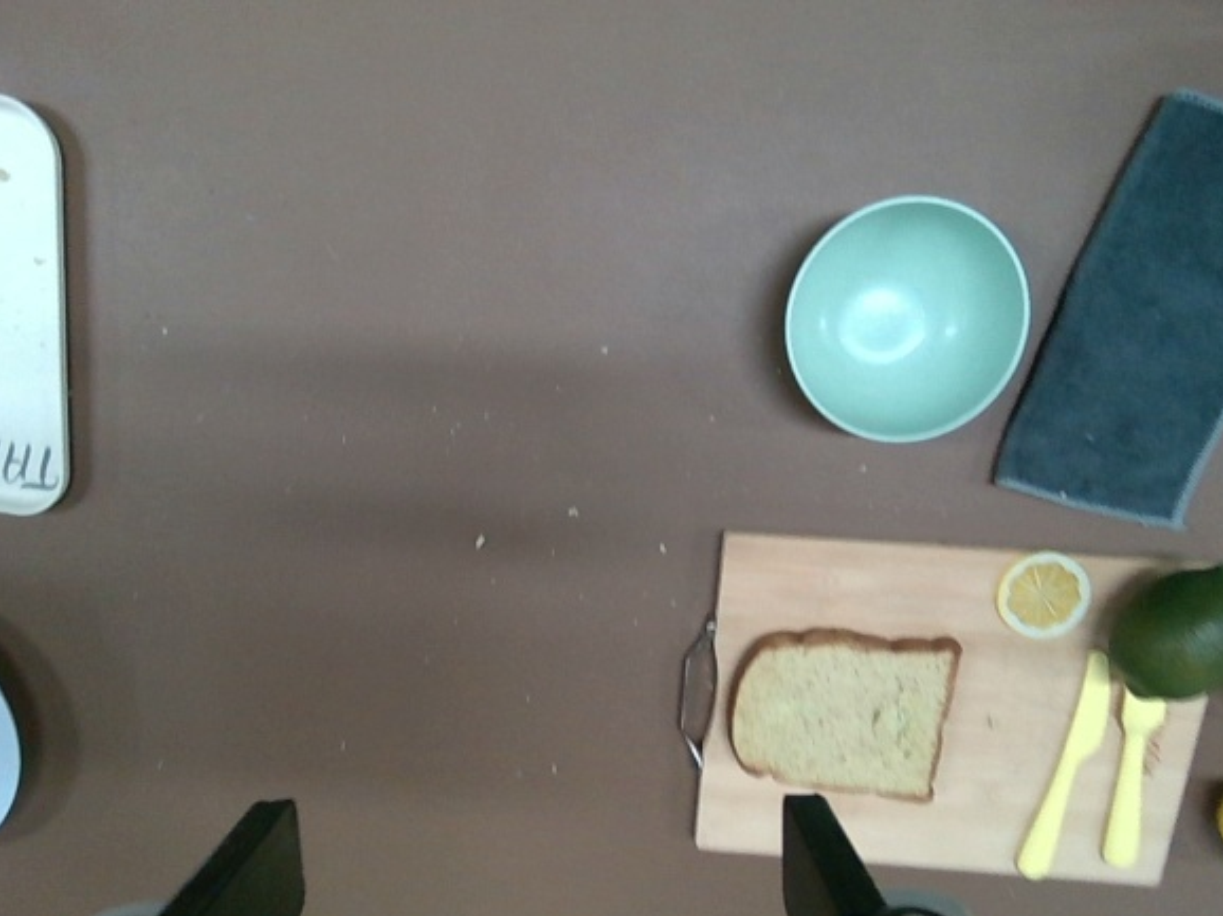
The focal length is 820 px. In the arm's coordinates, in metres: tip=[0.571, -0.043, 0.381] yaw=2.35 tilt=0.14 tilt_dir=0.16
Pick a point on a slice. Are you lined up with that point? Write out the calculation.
Slice: at (834, 709)
Where the gripper would land: (623, 465)
Gap right in the picture: about 0.140 m
Gap up in the picture: about -0.160 m
Picture right, in the arm's axes = (cos(yaw), sin(yaw)) = (cos(2.35), sin(2.35)) = (-0.703, 0.711)
Picture up, in the arm's axes = (-sin(yaw), cos(yaw)) = (-0.711, -0.703)
Move = gap right * picture right + gap up * picture up = 0.140 * (-0.703, 0.711) + (-0.160) * (-0.711, -0.703) = (0.015, 0.212) m
Goal = tip + move = (0.571, -0.043) + (0.015, 0.212) = (0.586, 0.169) m
Distance to move = sqrt(0.015^2 + 0.212^2) = 0.213 m
Lined up (within 0.02 m)? 0.213 >= 0.02, so no
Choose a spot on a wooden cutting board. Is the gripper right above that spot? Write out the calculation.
Wooden cutting board: at (891, 591)
Where the gripper would land: (623, 465)
Gap right in the picture: about 0.175 m
Gap up in the picture: about -0.082 m
Picture right, in the arm's axes = (cos(yaw), sin(yaw)) = (cos(2.35), sin(2.35)) = (-0.703, 0.711)
Picture up, in the arm's axes = (-sin(yaw), cos(yaw)) = (-0.711, -0.703)
Move = gap right * picture right + gap up * picture up = 0.175 * (-0.703, 0.711) + (-0.082) * (-0.711, -0.703) = (-0.065, 0.182) m
Goal = tip + move = (0.571, -0.043) + (-0.065, 0.182) = (0.506, 0.139) m
Distance to move = sqrt((-0.065)^2 + 0.182^2) = 0.193 m
Lined up (within 0.02 m)? 0.193 >= 0.02, so no
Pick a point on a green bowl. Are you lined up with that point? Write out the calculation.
Green bowl: at (910, 301)
Where the gripper would land: (623, 465)
Gap right in the picture: about 0.173 m
Gap up in the picture: about 0.101 m
Picture right, in the arm's axes = (cos(yaw), sin(yaw)) = (cos(2.35), sin(2.35)) = (-0.703, 0.711)
Picture up, in the arm's axes = (-sin(yaw), cos(yaw)) = (-0.711, -0.703)
Move = gap right * picture right + gap up * picture up = 0.173 * (-0.703, 0.711) + 0.101 * (-0.711, -0.703) = (-0.193, 0.052) m
Goal = tip + move = (0.571, -0.043) + (-0.193, 0.052) = (0.378, 0.009) m
Distance to move = sqrt((-0.193)^2 + 0.052^2) = 0.200 m
Lined up (within 0.02 m)? 0.200 >= 0.02, so no
